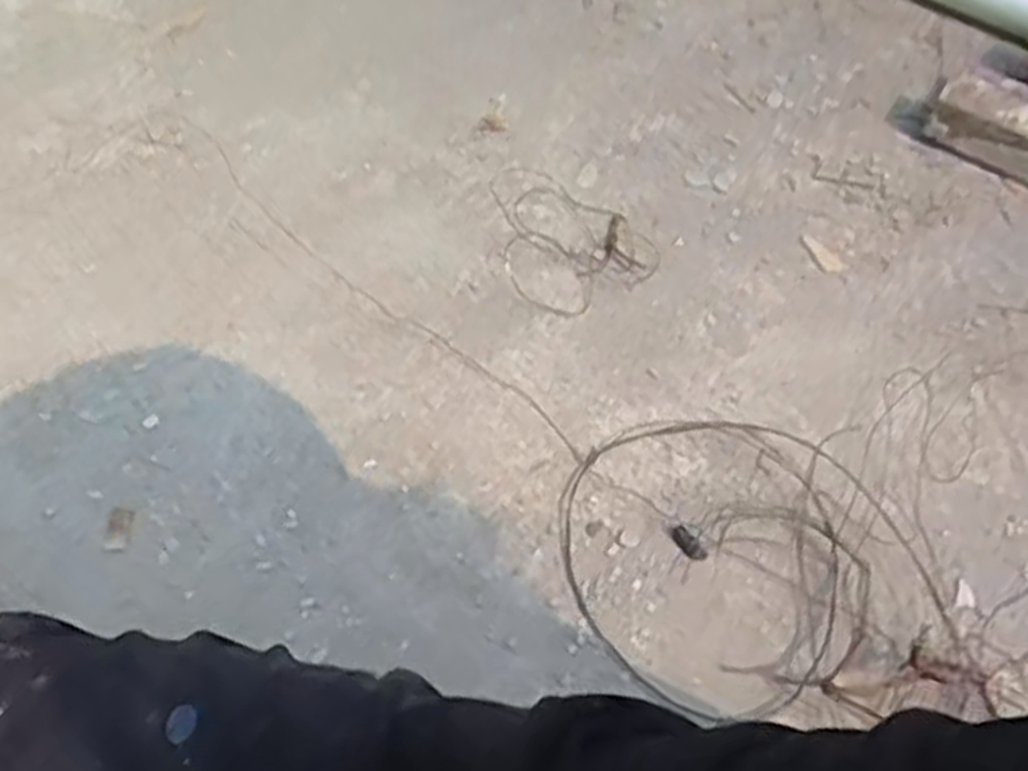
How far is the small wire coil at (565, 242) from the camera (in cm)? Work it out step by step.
Opposite edges: (491, 179), (657, 270)
Physical size ≈ 12.0 cm
Apparent size = √((657 − 491)² + (270 − 179)²) = 189 px
Focal length ≈ 1060 px
Distance from the camera = focal length × physical size / apparent size = 1060 × 12.0 / 189 = 67.3 cm
